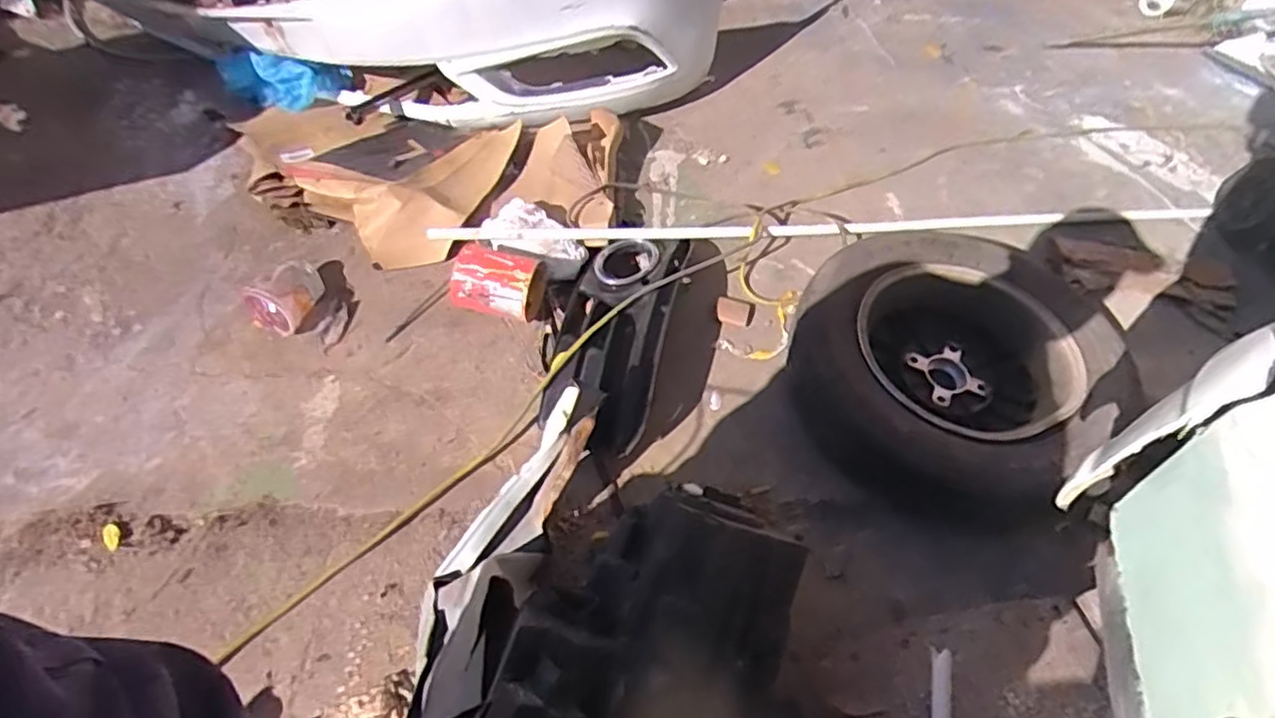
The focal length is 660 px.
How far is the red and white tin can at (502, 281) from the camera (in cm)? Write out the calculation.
Endpoints: (450, 270), (545, 293)
Real size ≈ 16.6 cm
Apparent size = √((545 − 450)² + (293 − 270)²) = 98 px
Distance from the camera = focal length × real size ÷ apparent size = 660 × 16.6 ÷ 98 = 111.8 cm
